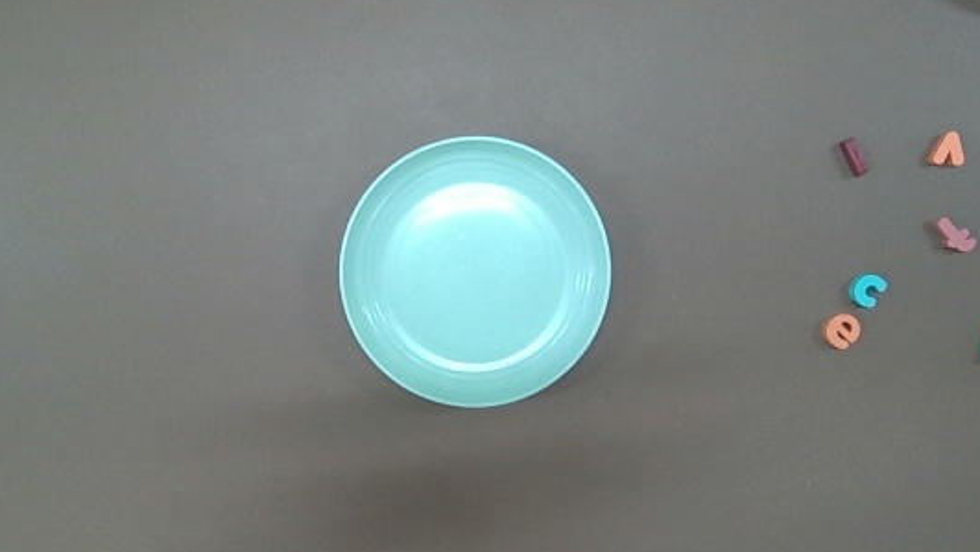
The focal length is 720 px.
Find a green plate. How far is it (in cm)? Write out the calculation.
Location: (475, 250)
Endpoints: (340, 271), (609, 271)
Apparent size = 609 − 340 = 269 px
Physical size ≈ 19.6 cm
Depth = focal length × physical size ÷ apparent size = 720 × 19.6 ÷ 269 = 52.5 cm
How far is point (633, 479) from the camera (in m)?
0.561
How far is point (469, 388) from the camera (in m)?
0.538
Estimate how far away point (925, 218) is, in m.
0.534
